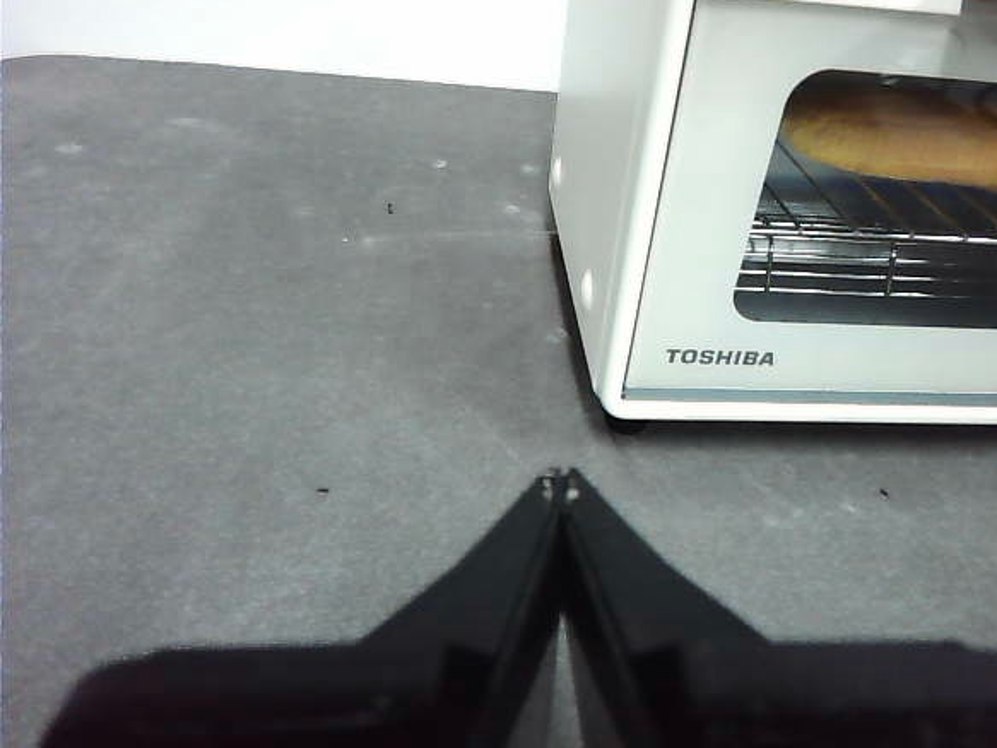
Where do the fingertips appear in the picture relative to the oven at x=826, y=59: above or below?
below
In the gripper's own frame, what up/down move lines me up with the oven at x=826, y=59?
up: 6.8 cm
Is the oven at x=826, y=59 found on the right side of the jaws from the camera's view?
yep
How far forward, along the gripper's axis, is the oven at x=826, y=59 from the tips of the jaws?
12.9 cm
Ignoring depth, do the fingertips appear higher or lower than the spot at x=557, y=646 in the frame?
higher
